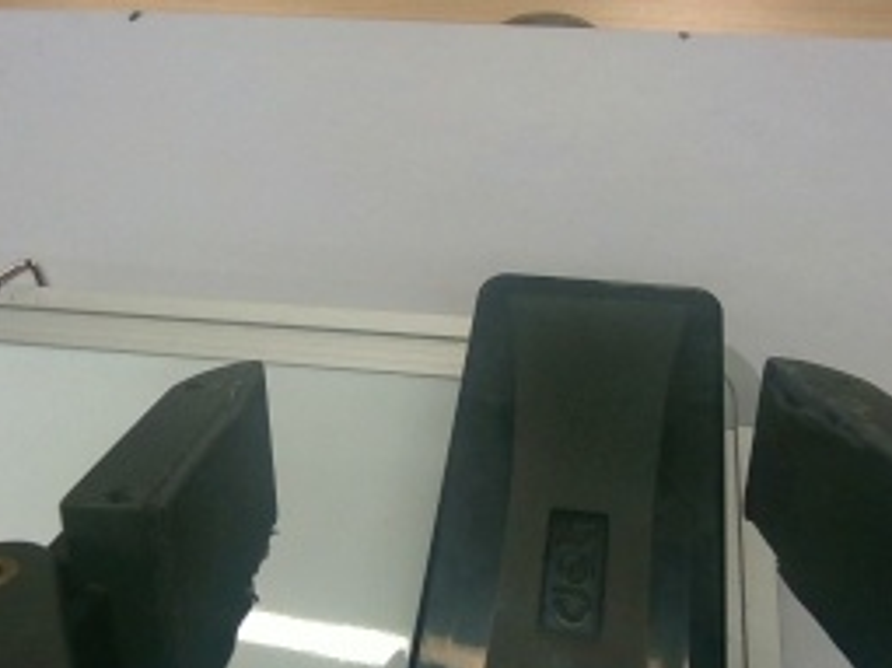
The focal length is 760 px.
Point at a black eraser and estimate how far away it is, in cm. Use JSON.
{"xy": [582, 561], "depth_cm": 12.7}
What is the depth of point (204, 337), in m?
0.193
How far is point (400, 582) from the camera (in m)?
0.159
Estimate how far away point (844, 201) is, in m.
0.217
